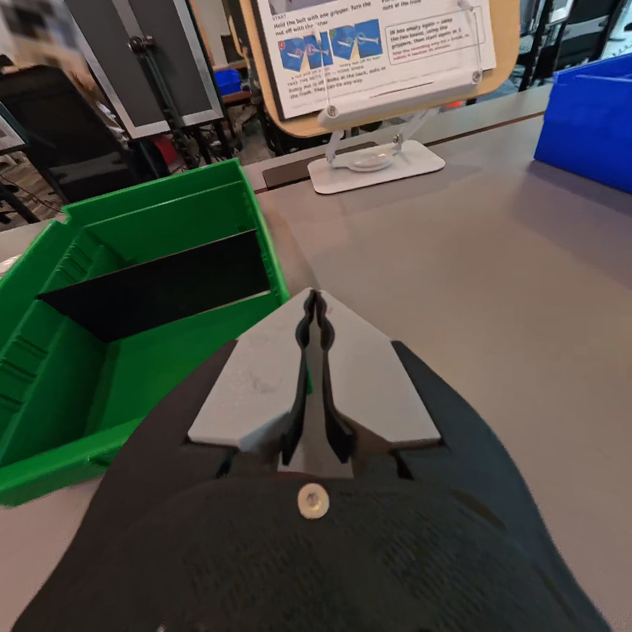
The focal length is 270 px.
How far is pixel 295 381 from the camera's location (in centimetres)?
8.0

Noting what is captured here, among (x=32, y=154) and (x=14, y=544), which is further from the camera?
(x=32, y=154)

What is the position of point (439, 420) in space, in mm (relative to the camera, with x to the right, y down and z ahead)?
(32, 27, 69)

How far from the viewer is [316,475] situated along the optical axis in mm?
177

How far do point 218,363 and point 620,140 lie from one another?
0.493m

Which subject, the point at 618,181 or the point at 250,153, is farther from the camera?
the point at 250,153

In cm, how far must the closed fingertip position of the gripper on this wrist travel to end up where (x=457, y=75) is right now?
38.9

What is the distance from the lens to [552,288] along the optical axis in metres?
0.245

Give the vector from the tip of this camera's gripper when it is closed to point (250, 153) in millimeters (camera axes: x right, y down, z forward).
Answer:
(-777, -1925, 3019)

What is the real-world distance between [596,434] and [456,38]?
1.496ft

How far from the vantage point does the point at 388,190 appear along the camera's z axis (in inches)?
16.67

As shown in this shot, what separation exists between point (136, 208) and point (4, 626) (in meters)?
0.345

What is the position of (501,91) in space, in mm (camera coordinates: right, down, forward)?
(2187, -2644, 3121)

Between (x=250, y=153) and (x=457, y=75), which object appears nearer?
(x=457, y=75)

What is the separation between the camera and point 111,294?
24.3cm

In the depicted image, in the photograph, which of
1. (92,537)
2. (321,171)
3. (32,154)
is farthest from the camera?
(32,154)

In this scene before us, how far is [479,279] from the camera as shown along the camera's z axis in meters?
0.268

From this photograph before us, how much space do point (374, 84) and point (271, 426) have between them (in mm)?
427

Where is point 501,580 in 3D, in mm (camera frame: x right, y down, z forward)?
(29, 41, 41)

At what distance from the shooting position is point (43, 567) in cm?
16.7

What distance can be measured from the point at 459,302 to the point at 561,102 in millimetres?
339

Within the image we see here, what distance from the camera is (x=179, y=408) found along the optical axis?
2.81 inches

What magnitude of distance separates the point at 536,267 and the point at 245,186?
31.5 cm

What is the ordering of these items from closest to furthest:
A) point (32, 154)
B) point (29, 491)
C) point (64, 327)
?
point (29, 491)
point (64, 327)
point (32, 154)

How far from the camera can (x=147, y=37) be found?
1.806 feet

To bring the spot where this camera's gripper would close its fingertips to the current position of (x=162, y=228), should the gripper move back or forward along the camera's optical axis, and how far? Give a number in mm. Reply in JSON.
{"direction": "forward", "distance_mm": 176}

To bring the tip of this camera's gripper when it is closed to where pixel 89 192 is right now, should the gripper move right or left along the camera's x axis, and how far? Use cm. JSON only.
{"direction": "left", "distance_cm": 150.9}
